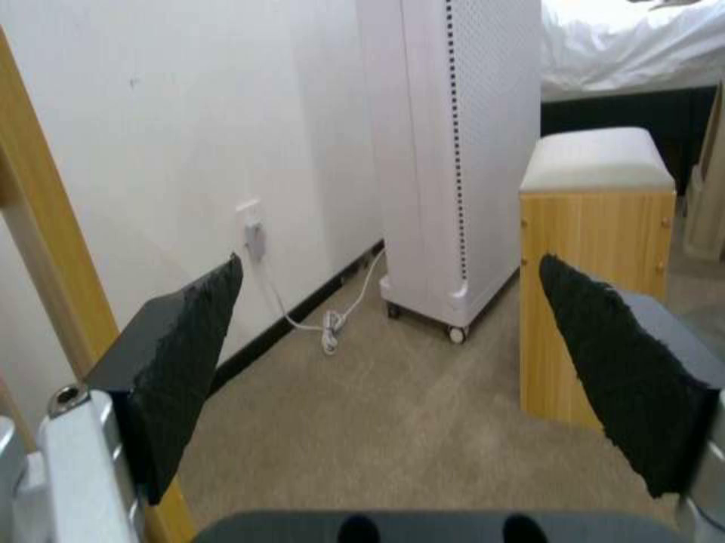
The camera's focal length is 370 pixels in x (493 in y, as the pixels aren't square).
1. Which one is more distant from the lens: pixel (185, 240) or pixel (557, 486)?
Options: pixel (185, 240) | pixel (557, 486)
pixel (185, 240)
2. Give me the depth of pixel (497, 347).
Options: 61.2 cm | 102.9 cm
102.9 cm
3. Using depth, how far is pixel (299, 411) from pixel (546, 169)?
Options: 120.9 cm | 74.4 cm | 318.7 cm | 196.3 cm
74.4 cm
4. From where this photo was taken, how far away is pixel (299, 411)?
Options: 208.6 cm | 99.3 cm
99.3 cm
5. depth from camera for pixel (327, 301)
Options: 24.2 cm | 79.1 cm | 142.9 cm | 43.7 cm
142.9 cm
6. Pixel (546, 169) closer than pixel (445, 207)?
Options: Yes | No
Yes
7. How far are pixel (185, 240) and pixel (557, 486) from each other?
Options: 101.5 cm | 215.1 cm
101.5 cm
